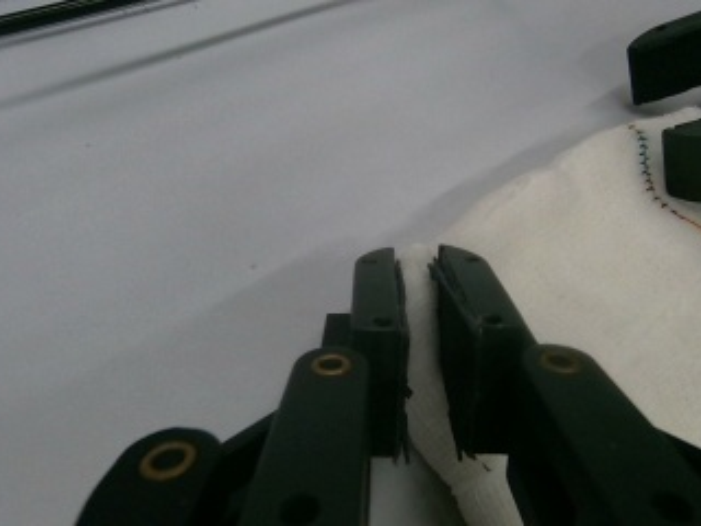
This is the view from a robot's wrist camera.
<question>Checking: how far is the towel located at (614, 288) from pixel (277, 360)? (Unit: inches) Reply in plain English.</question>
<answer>Looks like 3.3 in.</answer>
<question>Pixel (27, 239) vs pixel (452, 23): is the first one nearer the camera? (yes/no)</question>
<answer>yes</answer>
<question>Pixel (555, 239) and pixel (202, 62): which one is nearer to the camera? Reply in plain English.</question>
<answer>Pixel (555, 239), I think.</answer>
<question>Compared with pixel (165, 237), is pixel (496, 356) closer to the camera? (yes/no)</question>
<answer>yes</answer>
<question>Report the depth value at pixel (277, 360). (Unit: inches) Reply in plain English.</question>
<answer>It's 4.2 in away.</answer>
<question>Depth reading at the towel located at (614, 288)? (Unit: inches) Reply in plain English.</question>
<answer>4.5 in.</answer>
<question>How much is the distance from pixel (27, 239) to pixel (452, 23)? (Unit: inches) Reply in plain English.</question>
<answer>Straight line: 6.0 in.</answer>
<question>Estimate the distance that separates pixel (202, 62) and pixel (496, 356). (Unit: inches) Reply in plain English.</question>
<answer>approx 4.8 in</answer>
